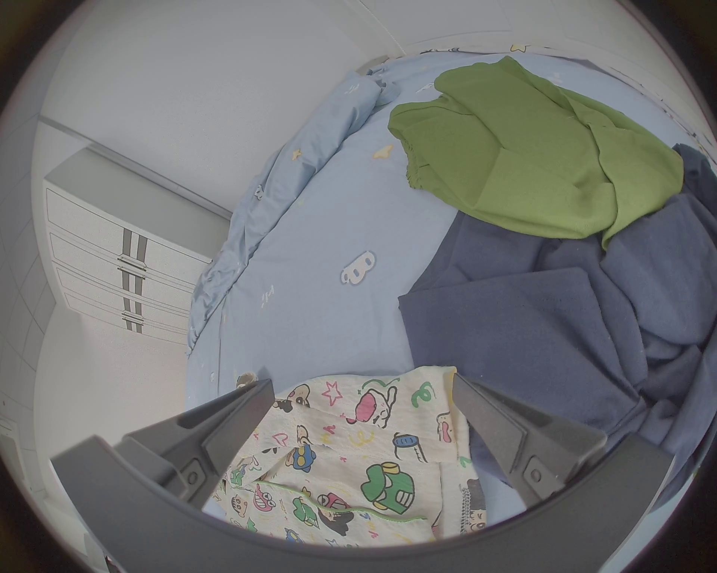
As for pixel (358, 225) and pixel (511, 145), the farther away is pixel (358, 225).
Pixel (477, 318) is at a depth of 11.8 cm.
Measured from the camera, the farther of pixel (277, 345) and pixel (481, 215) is pixel (277, 345).
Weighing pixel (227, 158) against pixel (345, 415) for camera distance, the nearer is pixel (345, 415).
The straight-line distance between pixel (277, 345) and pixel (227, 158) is 149.8 cm.
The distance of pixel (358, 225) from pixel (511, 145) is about 19.2 cm.
